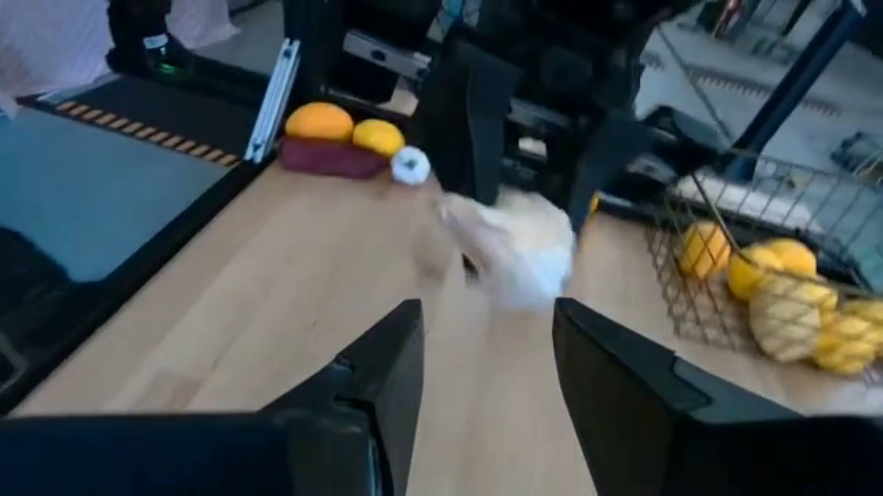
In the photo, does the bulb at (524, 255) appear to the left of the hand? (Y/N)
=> N
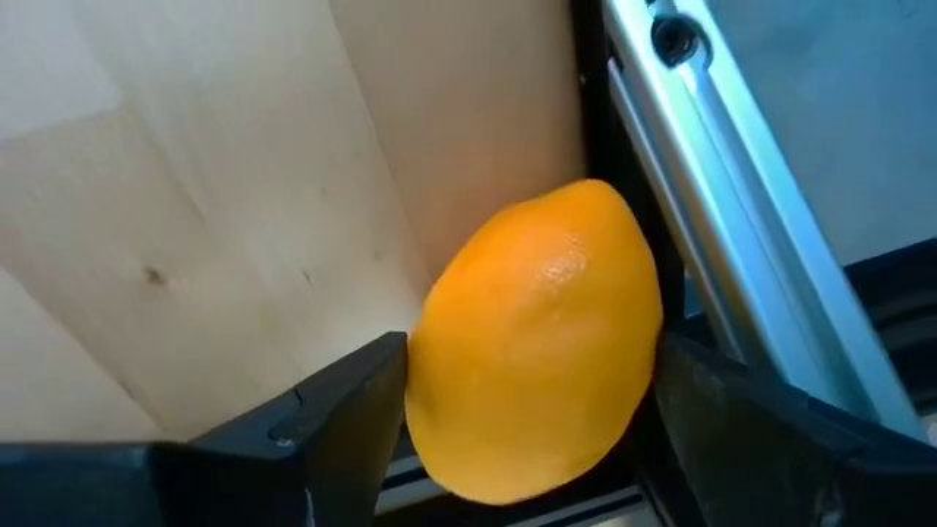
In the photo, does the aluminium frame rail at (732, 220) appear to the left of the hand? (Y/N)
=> N
